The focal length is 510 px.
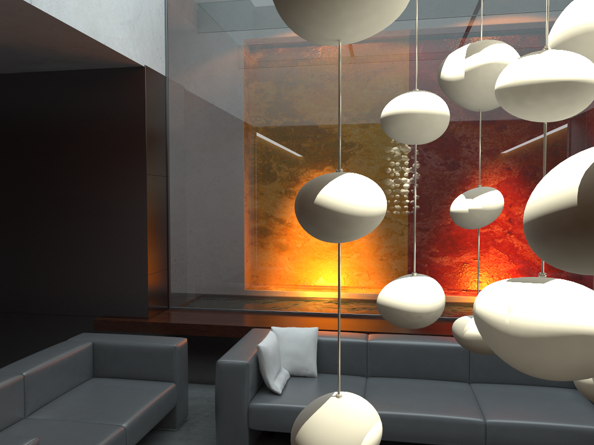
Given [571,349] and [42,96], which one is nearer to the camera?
[571,349]

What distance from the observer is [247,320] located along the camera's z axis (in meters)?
4.89

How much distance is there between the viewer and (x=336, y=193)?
0.40 m

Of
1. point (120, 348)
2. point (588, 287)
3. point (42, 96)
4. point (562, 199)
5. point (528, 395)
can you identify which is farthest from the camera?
point (42, 96)

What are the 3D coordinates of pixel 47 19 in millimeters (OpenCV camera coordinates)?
(-1744, -1419, 3602)

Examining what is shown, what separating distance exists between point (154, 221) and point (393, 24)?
2984mm

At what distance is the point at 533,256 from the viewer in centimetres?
474

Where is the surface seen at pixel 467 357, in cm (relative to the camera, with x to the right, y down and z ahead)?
(127, 100, 382)

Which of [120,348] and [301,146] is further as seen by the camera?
[301,146]

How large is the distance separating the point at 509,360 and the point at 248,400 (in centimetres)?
324

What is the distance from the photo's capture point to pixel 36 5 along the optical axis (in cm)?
336

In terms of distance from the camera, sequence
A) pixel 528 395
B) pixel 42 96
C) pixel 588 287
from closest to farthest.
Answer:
1. pixel 528 395
2. pixel 588 287
3. pixel 42 96

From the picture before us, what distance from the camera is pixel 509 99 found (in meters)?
0.43

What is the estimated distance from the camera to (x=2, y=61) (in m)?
4.67

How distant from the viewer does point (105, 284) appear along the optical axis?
4993 mm

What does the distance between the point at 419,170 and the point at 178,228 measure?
8.20ft

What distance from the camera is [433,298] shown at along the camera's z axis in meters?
0.57

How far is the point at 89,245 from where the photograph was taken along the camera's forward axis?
5006 millimetres

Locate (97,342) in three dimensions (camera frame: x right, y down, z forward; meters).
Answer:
(-1.53, 0.92, 3.95)

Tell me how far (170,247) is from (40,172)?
1.45 meters

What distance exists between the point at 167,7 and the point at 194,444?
13.6ft

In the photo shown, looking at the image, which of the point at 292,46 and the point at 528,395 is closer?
the point at 528,395

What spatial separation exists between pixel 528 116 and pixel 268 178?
4.76m
